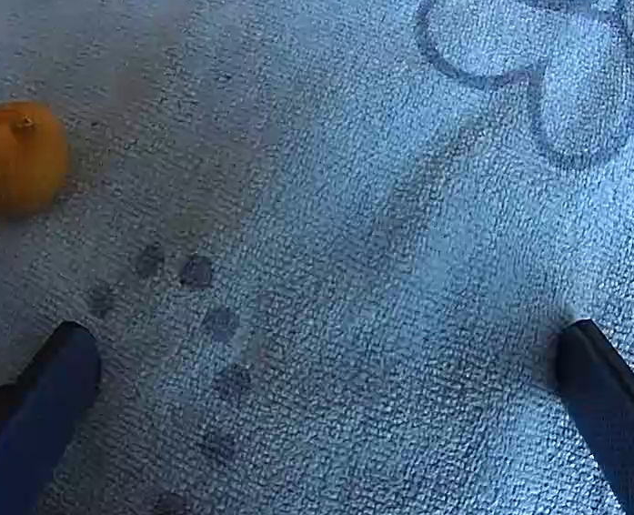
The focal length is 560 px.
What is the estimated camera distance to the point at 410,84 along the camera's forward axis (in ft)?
0.400

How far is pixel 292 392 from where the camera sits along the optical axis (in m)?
0.109

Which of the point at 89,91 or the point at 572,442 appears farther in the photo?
the point at 89,91

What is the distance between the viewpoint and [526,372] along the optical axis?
0.108 meters

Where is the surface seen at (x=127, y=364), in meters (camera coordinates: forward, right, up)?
(0.111, -0.039, -0.023)

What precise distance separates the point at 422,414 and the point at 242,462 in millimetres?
36

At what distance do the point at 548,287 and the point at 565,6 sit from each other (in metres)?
0.074

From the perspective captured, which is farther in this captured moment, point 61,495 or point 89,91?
point 89,91

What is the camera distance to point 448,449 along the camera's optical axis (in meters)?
0.105

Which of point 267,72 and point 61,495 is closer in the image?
point 61,495

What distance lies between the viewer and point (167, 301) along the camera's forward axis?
0.114 meters

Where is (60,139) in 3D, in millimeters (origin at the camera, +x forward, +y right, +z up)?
(114, -57, 25)

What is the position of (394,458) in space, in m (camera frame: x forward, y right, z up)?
(0.105, 0.015, -0.040)

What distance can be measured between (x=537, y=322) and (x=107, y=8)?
13.2 centimetres

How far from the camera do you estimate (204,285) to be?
115 mm

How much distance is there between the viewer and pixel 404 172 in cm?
11.9

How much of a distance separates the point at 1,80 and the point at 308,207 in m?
0.092

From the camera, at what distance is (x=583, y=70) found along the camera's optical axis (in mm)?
122

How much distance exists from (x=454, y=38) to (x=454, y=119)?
22 mm

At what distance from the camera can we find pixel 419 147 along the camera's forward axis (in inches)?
4.72
